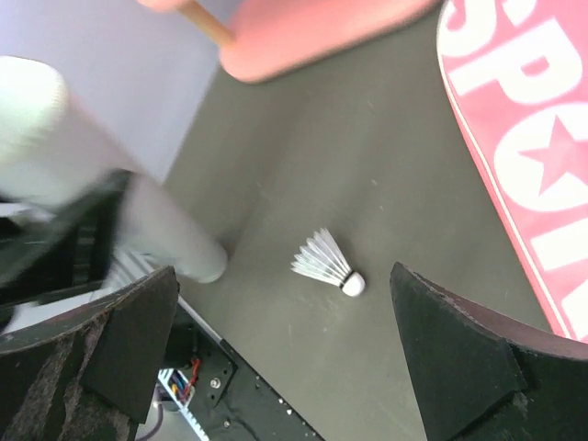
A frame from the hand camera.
<question>Relative to the long white tube at (x=56, y=151), which way, left or right in the camera view, is the gripper's sideways misalignment?</question>
<answer>right</answer>
<question>If the camera's far clipping plane were pulled steadily inward, which of the white shuttlecock at (x=322, y=261) or the long white tube at (x=56, y=151) would get clipped first?</question>
<answer>the white shuttlecock</answer>
<question>If pixels are streamed from the bottom row upward, does the white shuttlecock at (x=322, y=261) arrive after the long white tube at (x=56, y=151)?</question>
<answer>no</answer>
<question>Of the gripper's left or right sides in the wrist camera view, which one has the long white tube at (x=56, y=151)?</question>
<answer>left</answer>
